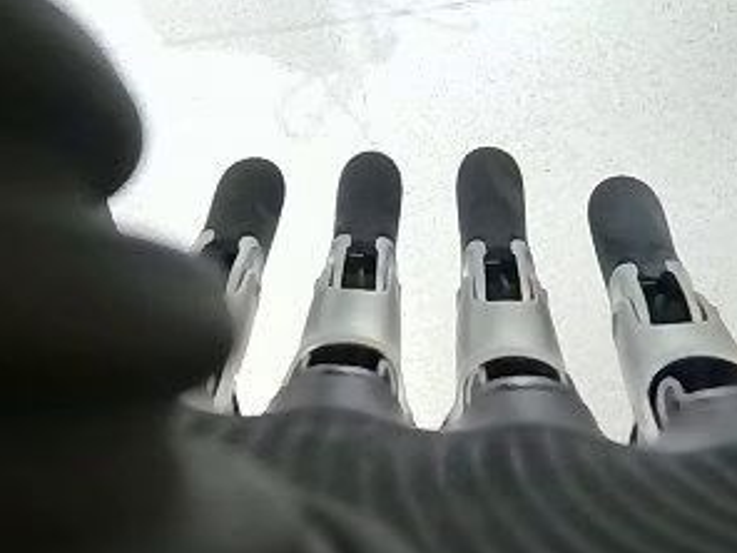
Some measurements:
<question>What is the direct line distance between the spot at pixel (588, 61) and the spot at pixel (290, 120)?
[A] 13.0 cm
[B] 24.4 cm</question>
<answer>[B] 24.4 cm</answer>
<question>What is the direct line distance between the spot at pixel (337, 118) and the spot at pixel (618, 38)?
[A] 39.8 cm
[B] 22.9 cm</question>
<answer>[B] 22.9 cm</answer>
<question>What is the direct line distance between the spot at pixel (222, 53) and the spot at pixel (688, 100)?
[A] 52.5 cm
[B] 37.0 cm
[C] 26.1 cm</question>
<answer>[B] 37.0 cm</answer>
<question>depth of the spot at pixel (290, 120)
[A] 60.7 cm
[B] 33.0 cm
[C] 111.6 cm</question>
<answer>[A] 60.7 cm</answer>
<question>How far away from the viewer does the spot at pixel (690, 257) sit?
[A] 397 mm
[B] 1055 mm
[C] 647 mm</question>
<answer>[C] 647 mm</answer>
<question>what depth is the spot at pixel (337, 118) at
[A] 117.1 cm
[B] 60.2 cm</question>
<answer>[B] 60.2 cm</answer>
